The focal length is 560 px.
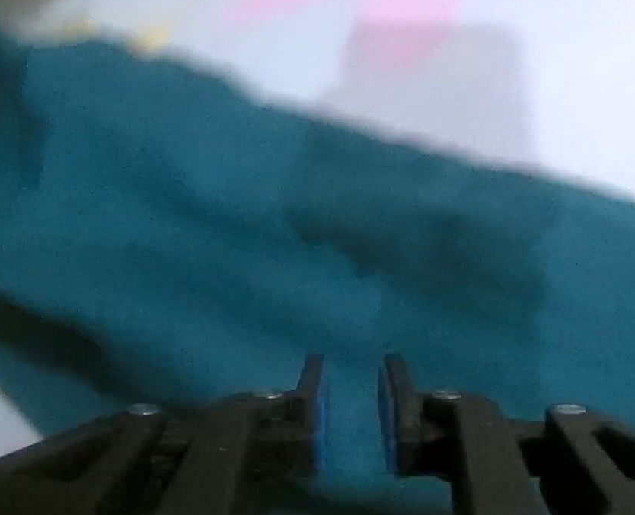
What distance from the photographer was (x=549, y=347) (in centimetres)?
22.7

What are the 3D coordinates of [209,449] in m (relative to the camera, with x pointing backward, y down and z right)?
(-0.078, 0.027, -0.015)

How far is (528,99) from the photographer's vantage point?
286 millimetres

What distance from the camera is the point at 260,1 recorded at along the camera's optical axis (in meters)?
0.368

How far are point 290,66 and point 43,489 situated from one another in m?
0.307

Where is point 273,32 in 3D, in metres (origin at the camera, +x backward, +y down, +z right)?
(-0.351, -0.145, -0.029)

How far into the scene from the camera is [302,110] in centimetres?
30.6

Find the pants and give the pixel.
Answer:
(422, 257)

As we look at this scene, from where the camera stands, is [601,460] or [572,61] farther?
[572,61]

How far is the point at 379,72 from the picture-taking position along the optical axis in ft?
1.033

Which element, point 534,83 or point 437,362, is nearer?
point 437,362

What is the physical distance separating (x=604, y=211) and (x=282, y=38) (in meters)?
0.221

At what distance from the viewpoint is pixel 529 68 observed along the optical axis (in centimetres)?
29.4

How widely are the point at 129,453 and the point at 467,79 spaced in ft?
0.915

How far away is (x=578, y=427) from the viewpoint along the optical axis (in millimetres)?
82

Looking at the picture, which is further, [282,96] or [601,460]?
[282,96]

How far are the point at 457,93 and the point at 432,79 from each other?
0.057 ft

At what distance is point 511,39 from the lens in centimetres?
30.5
